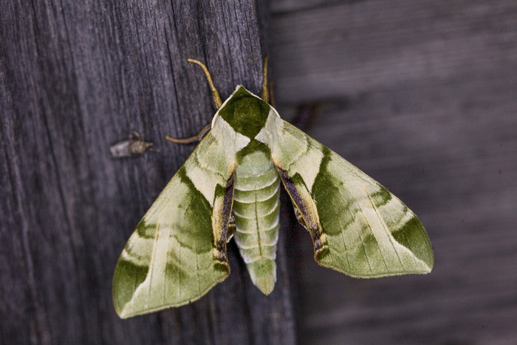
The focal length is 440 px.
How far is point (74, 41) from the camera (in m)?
0.094
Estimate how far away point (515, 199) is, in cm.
11.4
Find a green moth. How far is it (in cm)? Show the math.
Location: (252, 212)
Opposite edges: (131, 236), (394, 196)
Span in the image = √((394 - 131)² + (236 - 196)²) = 266 px
Physical span ≈ 5.5 cm
Depth = focal length · physical span / span in the image = 440 · 5.5 / 266 = 9.1 cm
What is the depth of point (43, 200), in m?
0.102
